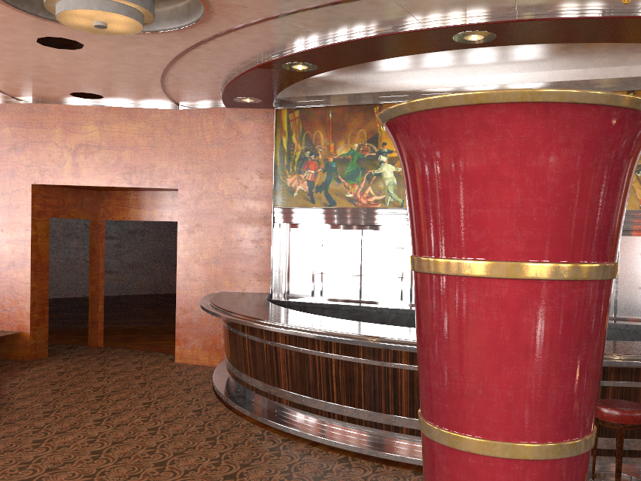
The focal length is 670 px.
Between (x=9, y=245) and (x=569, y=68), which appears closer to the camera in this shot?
(x=569, y=68)

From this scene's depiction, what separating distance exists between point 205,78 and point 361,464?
4.66 meters

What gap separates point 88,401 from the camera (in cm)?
717

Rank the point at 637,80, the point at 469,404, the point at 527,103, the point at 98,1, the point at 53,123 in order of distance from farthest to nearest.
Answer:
the point at 53,123, the point at 637,80, the point at 98,1, the point at 469,404, the point at 527,103

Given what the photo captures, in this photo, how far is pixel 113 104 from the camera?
30.7 ft

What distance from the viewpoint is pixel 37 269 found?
9.43 m

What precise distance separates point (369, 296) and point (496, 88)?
305cm

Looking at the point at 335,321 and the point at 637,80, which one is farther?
the point at 637,80

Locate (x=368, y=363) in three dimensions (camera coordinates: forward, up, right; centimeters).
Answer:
(557, -103, 40)

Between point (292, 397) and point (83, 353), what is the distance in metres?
4.97

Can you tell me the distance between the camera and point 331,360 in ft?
19.1

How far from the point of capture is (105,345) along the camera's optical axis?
11013mm

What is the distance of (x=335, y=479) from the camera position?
5015 millimetres

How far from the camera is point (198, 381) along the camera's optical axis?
828 cm

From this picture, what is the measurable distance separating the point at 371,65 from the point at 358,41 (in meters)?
1.89

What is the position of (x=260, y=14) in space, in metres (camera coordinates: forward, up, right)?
(5.42, 1.81, -0.48)

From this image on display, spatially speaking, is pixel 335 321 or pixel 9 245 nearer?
pixel 335 321

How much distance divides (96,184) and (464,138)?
9.18 metres

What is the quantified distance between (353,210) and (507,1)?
4.07 m

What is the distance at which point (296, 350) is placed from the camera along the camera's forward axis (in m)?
6.11

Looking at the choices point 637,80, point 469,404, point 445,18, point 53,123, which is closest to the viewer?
point 469,404

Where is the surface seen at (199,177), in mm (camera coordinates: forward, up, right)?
(9295, 872, -1669)

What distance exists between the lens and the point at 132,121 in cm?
939
